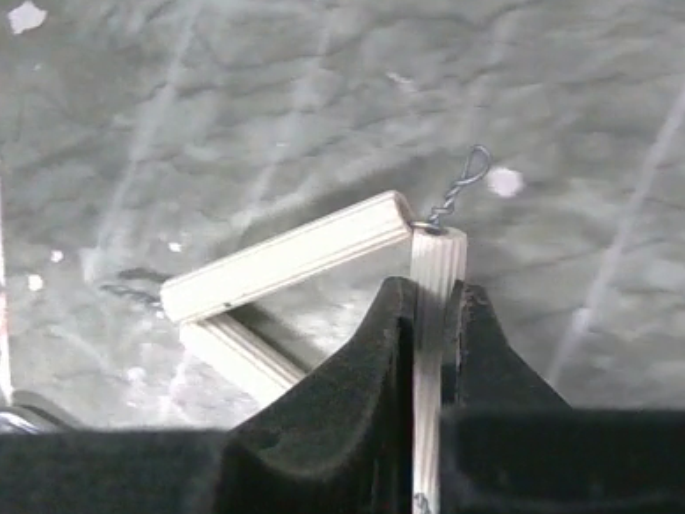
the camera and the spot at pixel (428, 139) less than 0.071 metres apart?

Nope

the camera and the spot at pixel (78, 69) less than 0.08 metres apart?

Nope

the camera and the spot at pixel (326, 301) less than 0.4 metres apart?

Yep

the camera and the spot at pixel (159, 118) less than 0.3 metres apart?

Yep

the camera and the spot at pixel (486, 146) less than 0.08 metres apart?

Nope

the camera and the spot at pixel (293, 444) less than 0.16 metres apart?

Yep

